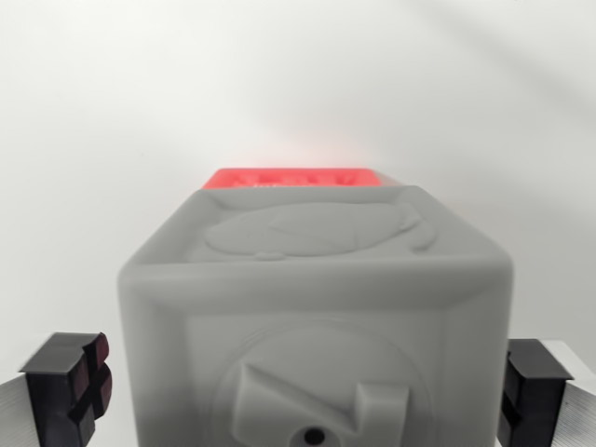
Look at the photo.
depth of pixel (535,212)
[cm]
Pixel (535,212) sits about 16.8 centimeters away.
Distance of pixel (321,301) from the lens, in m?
Pixel (321,301) sits about 0.069 meters away.
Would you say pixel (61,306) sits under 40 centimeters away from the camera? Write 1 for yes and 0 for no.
1
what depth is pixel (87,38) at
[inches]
That's 5.9 inches.
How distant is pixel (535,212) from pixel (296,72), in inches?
Looks like 3.8 inches.
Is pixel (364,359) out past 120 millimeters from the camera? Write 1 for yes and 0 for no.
0
